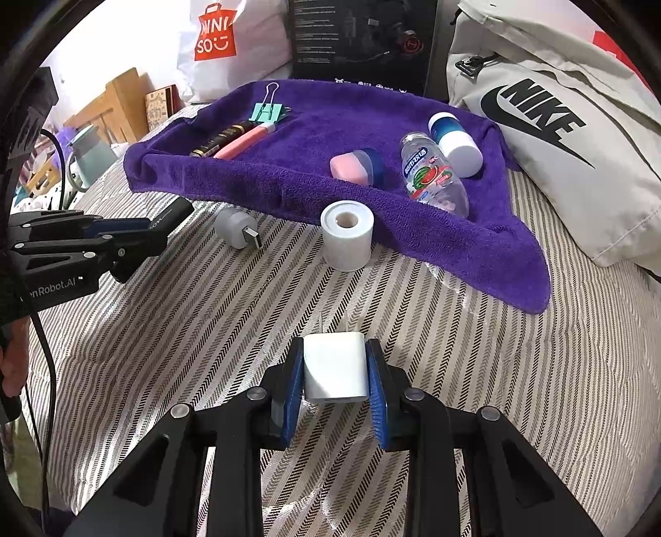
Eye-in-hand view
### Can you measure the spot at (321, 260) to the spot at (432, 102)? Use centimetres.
23.4

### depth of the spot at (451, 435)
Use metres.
0.054

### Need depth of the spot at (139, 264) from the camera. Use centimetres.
13.8

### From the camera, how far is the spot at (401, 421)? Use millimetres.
64

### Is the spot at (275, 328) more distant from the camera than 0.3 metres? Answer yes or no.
no

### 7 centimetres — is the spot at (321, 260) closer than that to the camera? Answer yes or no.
no

